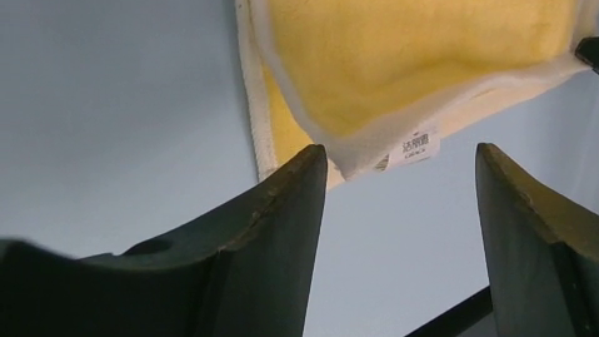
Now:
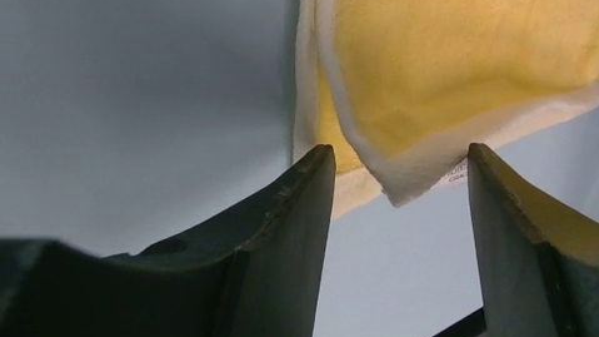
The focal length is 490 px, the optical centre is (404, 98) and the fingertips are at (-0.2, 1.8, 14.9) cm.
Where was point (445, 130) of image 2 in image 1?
[394, 112]
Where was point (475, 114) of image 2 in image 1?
[423, 95]
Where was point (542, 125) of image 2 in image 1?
[506, 104]
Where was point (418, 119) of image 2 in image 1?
[367, 105]
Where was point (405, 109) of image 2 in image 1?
[355, 97]
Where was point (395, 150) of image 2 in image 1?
[346, 132]
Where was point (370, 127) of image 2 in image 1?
[322, 115]
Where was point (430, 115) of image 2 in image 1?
[379, 100]
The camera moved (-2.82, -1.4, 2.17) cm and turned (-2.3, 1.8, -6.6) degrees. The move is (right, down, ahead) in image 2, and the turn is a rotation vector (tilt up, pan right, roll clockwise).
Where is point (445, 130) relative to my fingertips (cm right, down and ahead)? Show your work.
Match in image 1: (394, 112)
Lens distortion: small
Without the rotation = (394, 112) rotated by (2.3, -1.8, 6.6) degrees = (378, 90)
Parallax in x = 378 − 445 = -67 px
Pixels from centre = 378 − 404 = -26 px
Depth = (focal length × move right − pixels from centre × move ahead) / parallax = (490 × (-2.82) − (-26) × 2.17) / (-67) = (-1381.8 − (-56.42)) / (-67) = -1325.38 / (-67) = 19.8 cm
Right of the camera = (x − centre x) × depth / focal length = (445 − 404) × 19.8 / 490 = 1.7 cm
Down from the camera = (y − centre y) × depth / focal length = (130 − 98) × 19.8 / 490 = 1.3 cm
From the fingertips = (right, down, depth) − fingertips = (1.7, 1.3, 19.8) − (-0.2, 1.8, 14.9) = (1.9, -0.5, 4.9) cm
Between the fingers? no
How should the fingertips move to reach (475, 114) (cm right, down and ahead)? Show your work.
Match in image 1: (423, 95)
Lens distortion: small
Without the rotation = (423, 95) rotated by (2.3, -1.8, 6.6) degrees = (409, 77)
Parallax in x = 409 − 475 = -66 px
Pixels from centre = 409 − 404 = 5 px
Depth = (focal length × move right − pixels from centre × move ahead) / parallax = (490 × (-2.82) − 5 × 2.17) / (-66) = (-1381.8 − 10.85) / (-66) = -1392.65 / (-66) = 21.1 cm
Right of the camera = (x − centre x) × depth / focal length = (475 − 404) × 21.1 / 490 = 3.1 cm
Down from the camera = (y − centre y) × depth / focal length = (114 − 98) × 21.1 / 490 = 0.7 cm
From the fingertips = (right, down, depth) − fingertips = (3.1, 0.7, 21.1) − (-0.2, 1.8, 14.9) = (3.3, -1.1, 6.2) cm
Between the fingers? no
